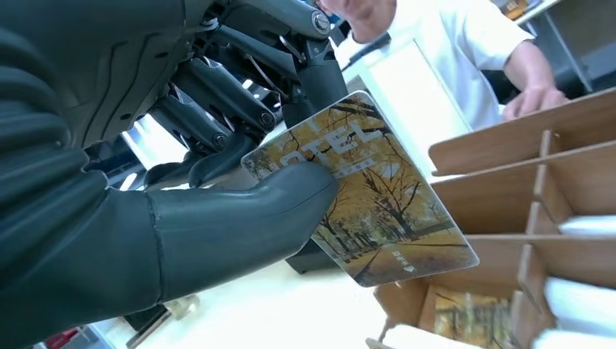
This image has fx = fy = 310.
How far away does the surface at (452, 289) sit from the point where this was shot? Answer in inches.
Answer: Roughly 9.5 in from the viewpoint.
